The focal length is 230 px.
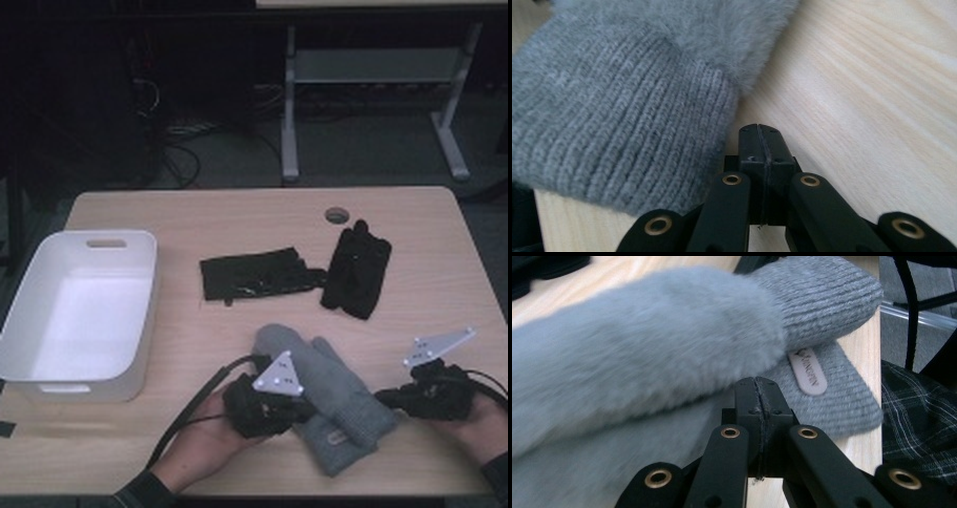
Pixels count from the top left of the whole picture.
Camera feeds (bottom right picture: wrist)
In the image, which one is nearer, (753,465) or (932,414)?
(753,465)

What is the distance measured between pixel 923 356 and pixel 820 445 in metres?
1.221

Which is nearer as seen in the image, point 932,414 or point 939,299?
point 932,414

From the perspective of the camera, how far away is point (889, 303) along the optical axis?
1084 mm

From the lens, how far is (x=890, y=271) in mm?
1203

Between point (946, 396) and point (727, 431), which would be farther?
point (946, 396)

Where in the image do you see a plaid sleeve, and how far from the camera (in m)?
(915,414), 0.260 m

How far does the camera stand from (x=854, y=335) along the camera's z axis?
0.195m

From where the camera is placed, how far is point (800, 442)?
6.6 cm

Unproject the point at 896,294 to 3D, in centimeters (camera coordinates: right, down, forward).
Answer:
(80.1, -43.5, 111.6)

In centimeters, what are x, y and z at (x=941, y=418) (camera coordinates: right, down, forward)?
(22.7, 4.1, 24.8)

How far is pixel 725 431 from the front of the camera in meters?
0.072

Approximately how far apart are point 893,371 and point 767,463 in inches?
11.53

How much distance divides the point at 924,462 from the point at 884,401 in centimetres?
7.4

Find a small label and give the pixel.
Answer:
(808,371)

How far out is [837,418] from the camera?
0.132 m

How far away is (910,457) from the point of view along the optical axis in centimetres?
23.1

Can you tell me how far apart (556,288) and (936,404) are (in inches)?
16.04

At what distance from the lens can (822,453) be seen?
62 mm
